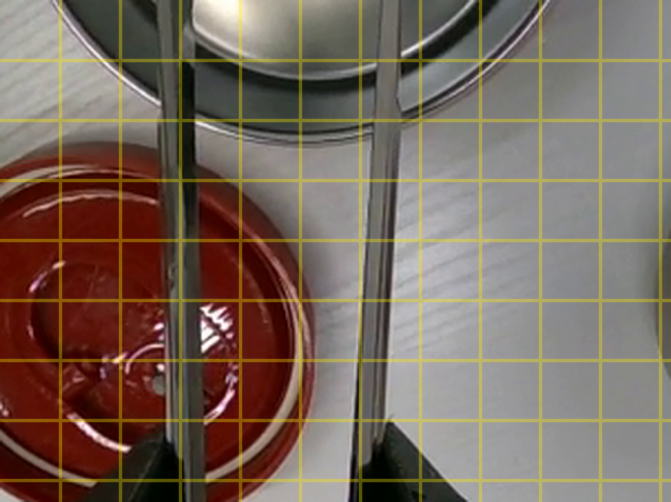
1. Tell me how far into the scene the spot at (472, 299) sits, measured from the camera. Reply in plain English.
That's 246mm.
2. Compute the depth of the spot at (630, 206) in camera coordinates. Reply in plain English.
Approximately 235mm.
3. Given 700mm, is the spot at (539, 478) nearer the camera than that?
yes
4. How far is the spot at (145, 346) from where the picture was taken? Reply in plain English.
I'd estimate 249mm.
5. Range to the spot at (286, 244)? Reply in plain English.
Estimated at 241mm.
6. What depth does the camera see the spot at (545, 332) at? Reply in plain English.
The depth is 249mm.
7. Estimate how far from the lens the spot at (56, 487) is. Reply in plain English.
The depth is 264mm.
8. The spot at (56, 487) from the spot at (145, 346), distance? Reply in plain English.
58mm
